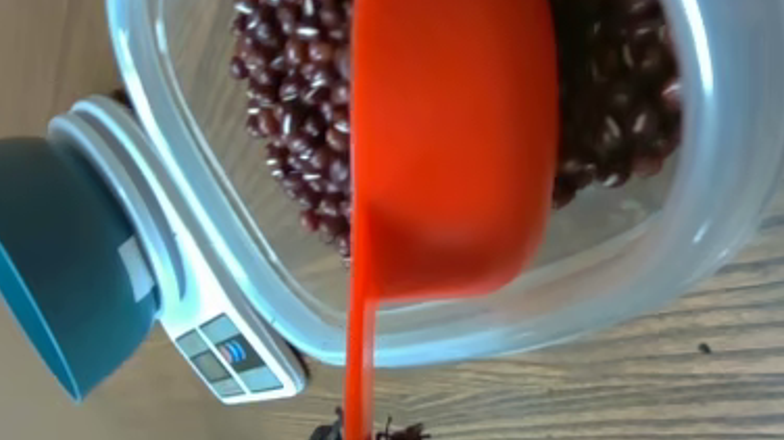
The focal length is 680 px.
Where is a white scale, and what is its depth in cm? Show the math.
Pixel: (232, 347)
Edges: (72, 108), (267, 399)
Size in pixels = √((267 − 72)² + (399 − 108)²) = 350 px
True size ≈ 21.1 cm
Depth = focal length × true size / size in pixels = 680 × 21.1 / 350 = 41.0 cm
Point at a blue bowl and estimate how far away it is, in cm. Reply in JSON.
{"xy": [34, 205], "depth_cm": 34.4}
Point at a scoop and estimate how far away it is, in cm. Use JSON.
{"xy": [455, 71], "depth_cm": 10.2}
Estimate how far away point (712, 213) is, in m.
0.08
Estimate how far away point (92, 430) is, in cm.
109.7
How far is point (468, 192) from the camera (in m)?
0.10
